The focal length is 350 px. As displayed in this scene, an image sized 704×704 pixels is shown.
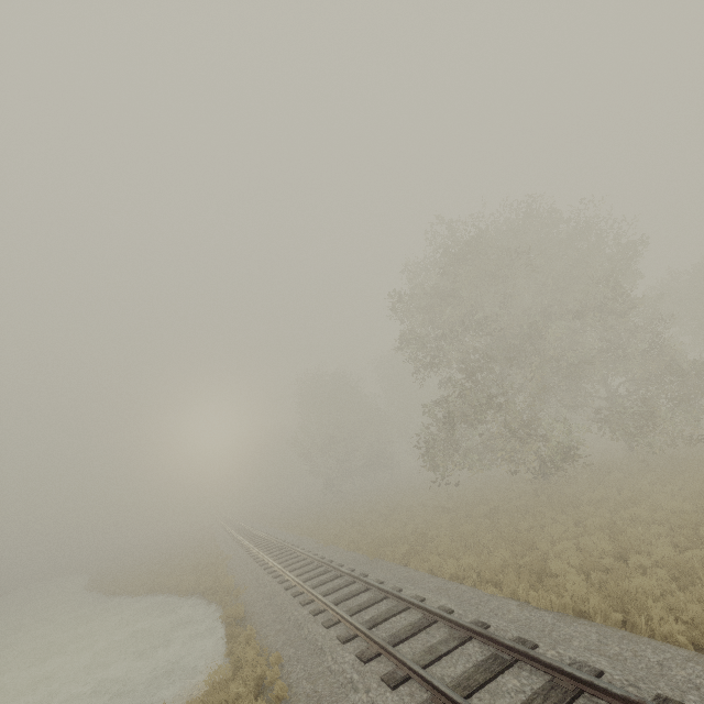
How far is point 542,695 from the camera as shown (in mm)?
5273

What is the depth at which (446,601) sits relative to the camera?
927cm

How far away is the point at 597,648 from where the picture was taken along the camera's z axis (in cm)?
623

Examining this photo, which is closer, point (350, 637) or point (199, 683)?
point (350, 637)

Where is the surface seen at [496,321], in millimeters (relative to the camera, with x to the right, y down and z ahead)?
(8482, -1774, 20641)

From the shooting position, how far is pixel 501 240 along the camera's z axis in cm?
2092

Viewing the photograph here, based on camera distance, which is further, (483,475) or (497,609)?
(483,475)

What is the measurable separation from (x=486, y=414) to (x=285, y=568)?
1256cm

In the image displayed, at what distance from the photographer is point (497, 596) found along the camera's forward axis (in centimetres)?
910

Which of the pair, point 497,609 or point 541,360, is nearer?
point 497,609

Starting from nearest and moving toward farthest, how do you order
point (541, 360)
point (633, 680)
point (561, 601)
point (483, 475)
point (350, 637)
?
1. point (633, 680)
2. point (561, 601)
3. point (350, 637)
4. point (541, 360)
5. point (483, 475)

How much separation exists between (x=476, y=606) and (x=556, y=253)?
20536 millimetres

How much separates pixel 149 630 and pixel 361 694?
1528 centimetres

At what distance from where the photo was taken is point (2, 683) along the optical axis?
15.6 metres

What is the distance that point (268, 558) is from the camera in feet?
62.8

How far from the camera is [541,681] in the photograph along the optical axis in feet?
18.5

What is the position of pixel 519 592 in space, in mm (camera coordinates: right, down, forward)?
(4244, 6081, 8906)

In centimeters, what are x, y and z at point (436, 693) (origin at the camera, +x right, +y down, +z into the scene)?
(141, 572, 589)

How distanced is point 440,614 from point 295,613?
5.53 m

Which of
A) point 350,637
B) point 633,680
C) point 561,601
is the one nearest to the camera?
point 633,680

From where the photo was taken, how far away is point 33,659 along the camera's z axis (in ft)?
57.8
